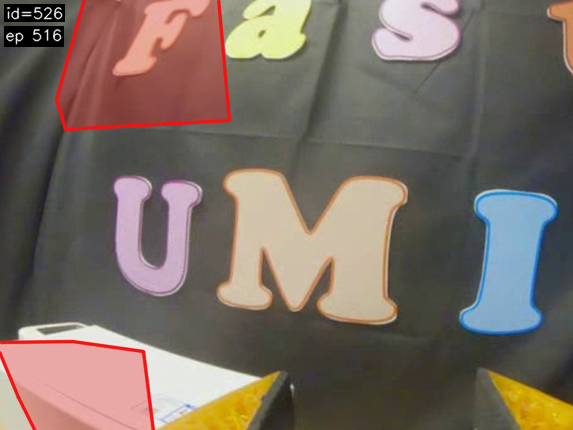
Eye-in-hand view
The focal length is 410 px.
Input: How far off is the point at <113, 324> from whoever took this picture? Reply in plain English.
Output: The photo places the point at <113, 324> at a depth of 0.889 m.
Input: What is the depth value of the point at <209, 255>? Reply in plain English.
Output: The z-distance from the camera to the point at <209, 255> is 0.814 m.
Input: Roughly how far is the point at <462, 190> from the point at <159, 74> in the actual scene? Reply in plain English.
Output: As the crow flies, the point at <462, 190> to the point at <159, 74> is 0.783 m.
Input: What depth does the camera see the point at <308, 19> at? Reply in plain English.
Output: The camera sees the point at <308, 19> at a depth of 0.781 m.
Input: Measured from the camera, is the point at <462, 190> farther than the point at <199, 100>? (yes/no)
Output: no
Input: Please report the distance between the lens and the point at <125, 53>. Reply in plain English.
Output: The camera sees the point at <125, 53> at a depth of 0.978 m.
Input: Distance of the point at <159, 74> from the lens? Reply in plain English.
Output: The depth at the point at <159, 74> is 0.910 m.
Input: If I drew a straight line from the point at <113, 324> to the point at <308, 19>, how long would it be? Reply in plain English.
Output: From the point at <113, 324> to the point at <308, 19> it is 0.932 m.
